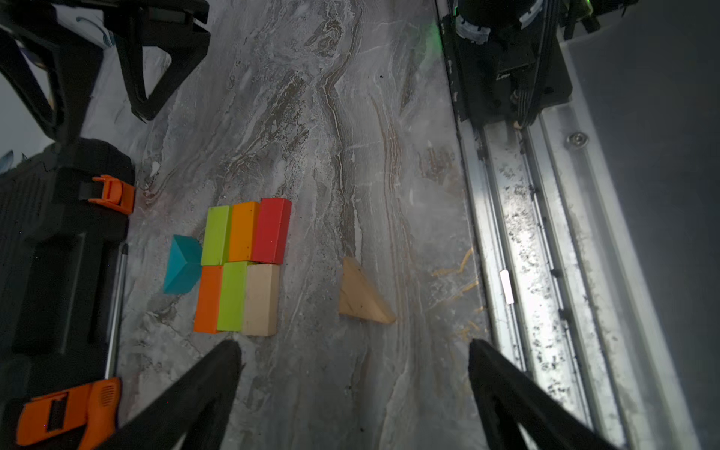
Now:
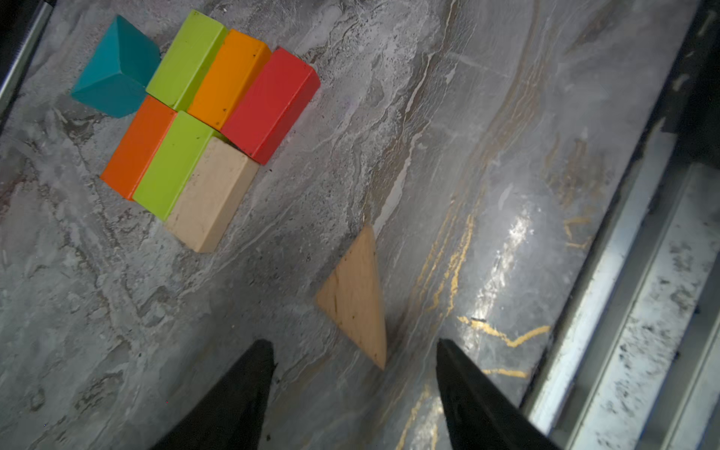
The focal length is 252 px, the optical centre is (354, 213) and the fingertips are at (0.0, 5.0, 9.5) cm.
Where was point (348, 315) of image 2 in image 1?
[358, 306]
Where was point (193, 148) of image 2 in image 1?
[240, 278]
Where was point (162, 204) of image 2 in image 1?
[236, 321]
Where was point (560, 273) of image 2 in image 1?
[459, 217]
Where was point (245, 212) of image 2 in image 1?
[283, 297]
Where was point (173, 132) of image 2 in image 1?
[225, 277]
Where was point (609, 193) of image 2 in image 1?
[457, 163]
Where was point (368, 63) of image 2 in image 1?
[310, 177]
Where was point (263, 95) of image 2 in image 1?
[265, 226]
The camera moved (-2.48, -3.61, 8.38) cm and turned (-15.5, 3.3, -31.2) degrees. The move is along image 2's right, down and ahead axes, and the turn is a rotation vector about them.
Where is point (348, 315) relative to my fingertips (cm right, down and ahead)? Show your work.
Match in image 1: (358, 306)
Lens distortion: small
With the camera's turn undone = (358, 306) rotated by (15.5, -3.3, 31.2) degrees = (316, 223)
Shift in y = 223 - 315 = -92 px
Pixels from centre = 223 - 213 = 10 px
Depth = (focal length * move down - pixels from centre * move ahead) / shift = (252 * (-3.61) - 10 * 8.38) / (-92) = (-909.72 - 83.8) / (-92) = -993.52 / (-92) = 10.8 cm
Right of the camera: about -0.3 cm
Down from the camera: about 4.1 cm
Offset = (right, down, depth) - fingertips = (-0.3, 4.1, 10.8) - (0.0, 5.0, 9.5) = (-0.3, -0.9, 1.3) cm
Between the fingers? no
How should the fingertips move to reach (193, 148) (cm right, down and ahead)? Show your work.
Match in image 1: (240, 278)
Lens distortion: small
With the camera's turn undone = (240, 278) rotated by (15.5, -3.3, 31.2) degrees = (223, 139)
Shift in x = 223 - 193 = 30 px
Pixels from centre = 223 - 354 = -131 px
Depth = (focal length * move right - pixels from centre * move ahead) / shift = (252 * (-2.48) - (-131) * 8.38) / 30 = (-624.96 - (-1097.78)) / 30 = 472.82 / 30 = 15.8 cm
Right of the camera: about -10.1 cm
Down from the camera: about -3.8 cm
Offset = (right, down, depth) - fingertips = (-10.1, -3.8, 15.8) - (0.0, 5.0, 9.5) = (-10.1, -8.8, 6.3) cm
Between the fingers? no
